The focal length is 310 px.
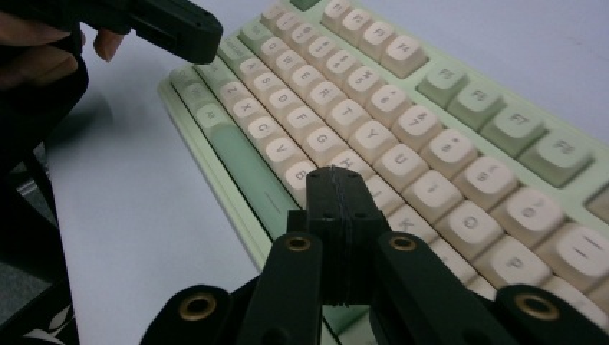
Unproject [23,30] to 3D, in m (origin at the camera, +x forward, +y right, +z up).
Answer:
(0.147, -0.133, 0.067)

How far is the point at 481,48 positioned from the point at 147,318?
0.254 m

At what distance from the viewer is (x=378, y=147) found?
0.143m

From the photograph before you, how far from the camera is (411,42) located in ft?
0.536

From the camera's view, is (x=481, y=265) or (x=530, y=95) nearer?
(x=481, y=265)

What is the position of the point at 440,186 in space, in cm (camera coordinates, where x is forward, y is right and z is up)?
(12.8, 5.6, -0.6)

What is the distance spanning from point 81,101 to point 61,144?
0.045 m

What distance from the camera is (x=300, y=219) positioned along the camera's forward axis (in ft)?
0.274

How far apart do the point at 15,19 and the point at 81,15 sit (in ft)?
0.096

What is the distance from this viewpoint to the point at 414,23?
23.1 centimetres

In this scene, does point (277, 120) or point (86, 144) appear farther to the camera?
point (86, 144)

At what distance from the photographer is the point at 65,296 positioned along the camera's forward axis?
0.344 meters

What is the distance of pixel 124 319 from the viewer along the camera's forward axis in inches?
6.13

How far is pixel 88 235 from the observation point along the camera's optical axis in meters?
0.187

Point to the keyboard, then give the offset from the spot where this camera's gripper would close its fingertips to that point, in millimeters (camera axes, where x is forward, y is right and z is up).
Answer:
(401, 108), offset (37, 38, 37)

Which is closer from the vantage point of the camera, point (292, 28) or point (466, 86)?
point (466, 86)

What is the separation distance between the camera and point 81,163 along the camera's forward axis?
0.221 metres

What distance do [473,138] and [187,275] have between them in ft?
0.504
